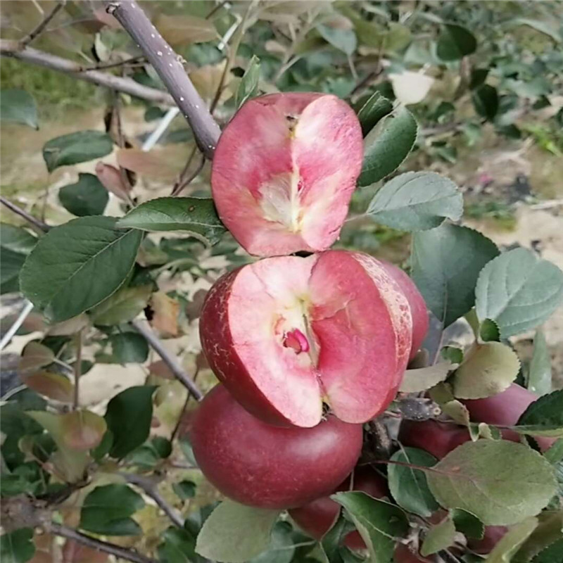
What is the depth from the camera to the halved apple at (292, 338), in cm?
29.4
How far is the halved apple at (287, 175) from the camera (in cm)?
30.4
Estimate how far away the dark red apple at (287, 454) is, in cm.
33.4
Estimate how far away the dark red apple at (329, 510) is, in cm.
37.2
